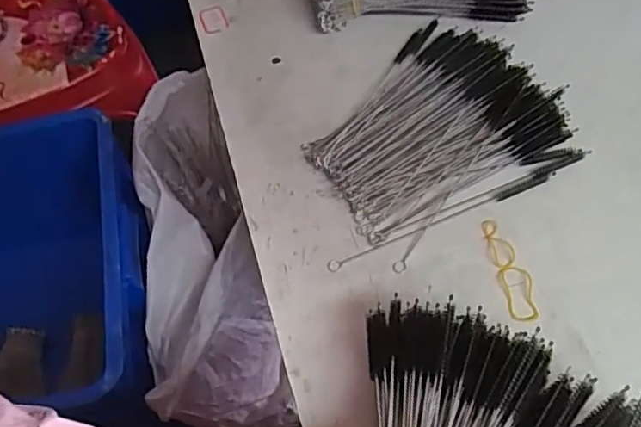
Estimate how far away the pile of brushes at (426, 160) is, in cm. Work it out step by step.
Edges: (331, 187), (563, 90)
Actual size ≈ 21.4 cm
Apparent size = √((563 − 331)² + (187 − 90)²) = 251 px
Focal length ≈ 590 px
Depth = focal length × actual size ÷ apparent size = 590 × 21.4 ÷ 251 = 50.3 cm
